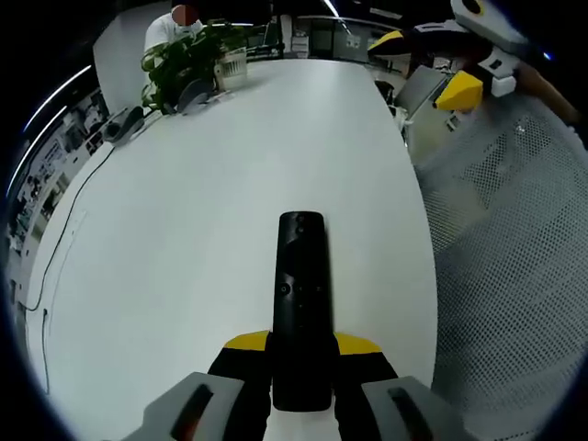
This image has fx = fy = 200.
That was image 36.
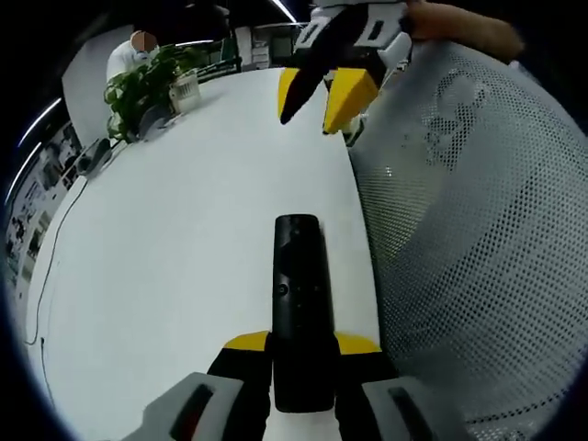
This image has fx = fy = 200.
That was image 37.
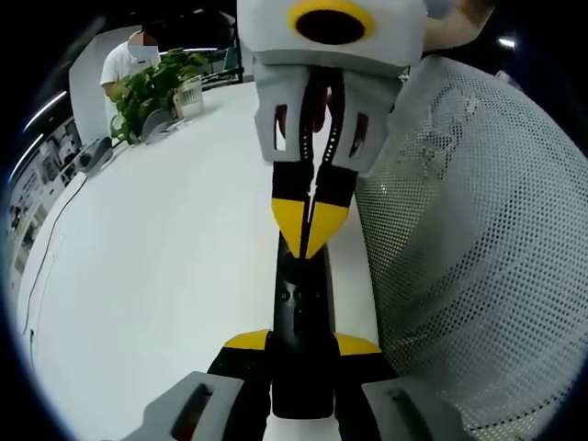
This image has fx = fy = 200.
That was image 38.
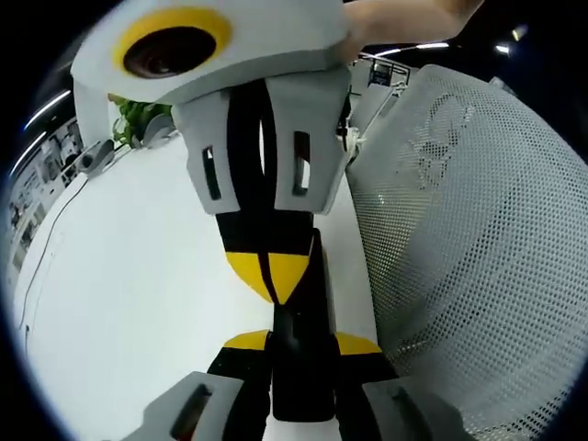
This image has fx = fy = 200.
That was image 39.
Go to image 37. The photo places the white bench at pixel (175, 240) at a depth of 171 mm.
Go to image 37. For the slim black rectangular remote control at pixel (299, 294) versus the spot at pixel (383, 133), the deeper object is the spot at pixel (383, 133).
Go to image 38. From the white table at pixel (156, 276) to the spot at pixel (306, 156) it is 172 mm.
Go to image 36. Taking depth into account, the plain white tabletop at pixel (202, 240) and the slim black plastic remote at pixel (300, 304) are 112 mm apart.
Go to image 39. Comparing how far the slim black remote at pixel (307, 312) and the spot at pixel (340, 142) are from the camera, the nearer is the spot at pixel (340, 142).
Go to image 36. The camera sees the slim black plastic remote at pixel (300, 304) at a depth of 119 mm.
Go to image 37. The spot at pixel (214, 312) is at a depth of 132 mm.
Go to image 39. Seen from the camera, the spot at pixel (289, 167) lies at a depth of 77 mm.
